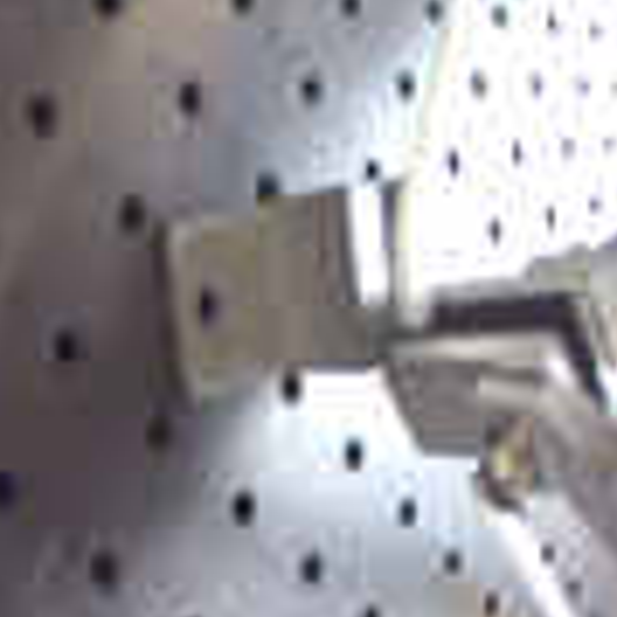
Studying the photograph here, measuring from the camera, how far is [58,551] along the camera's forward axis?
131 mm

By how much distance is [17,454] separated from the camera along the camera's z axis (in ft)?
0.416

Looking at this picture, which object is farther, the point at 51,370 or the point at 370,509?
the point at 370,509

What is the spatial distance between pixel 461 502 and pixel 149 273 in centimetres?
11.0

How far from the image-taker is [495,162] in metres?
0.223

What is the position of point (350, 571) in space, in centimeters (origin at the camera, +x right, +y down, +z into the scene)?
(1.1, 5.0, 18.0)

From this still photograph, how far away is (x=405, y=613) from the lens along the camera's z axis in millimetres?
193

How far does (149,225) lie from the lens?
146mm

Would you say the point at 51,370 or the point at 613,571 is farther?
the point at 613,571

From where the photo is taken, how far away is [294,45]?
6.76 inches

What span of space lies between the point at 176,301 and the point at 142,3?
0.048 meters

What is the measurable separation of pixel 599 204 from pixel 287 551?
17.3cm

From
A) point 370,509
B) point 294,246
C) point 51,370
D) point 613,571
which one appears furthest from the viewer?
point 613,571

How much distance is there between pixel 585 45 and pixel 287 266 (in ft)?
0.558

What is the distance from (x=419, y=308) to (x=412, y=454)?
62 millimetres

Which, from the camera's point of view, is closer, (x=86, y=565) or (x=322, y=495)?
(x=86, y=565)

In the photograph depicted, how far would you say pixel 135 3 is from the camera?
5.70 inches

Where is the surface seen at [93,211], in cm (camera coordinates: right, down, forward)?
(-4.2, -1.5, 13.8)

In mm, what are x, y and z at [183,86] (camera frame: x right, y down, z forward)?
(-27, -37, 159)

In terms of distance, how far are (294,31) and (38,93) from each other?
66 mm

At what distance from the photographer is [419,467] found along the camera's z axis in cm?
19.7

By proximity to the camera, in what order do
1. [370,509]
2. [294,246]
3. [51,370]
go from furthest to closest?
[370,509]
[294,246]
[51,370]

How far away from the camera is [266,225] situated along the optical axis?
161mm
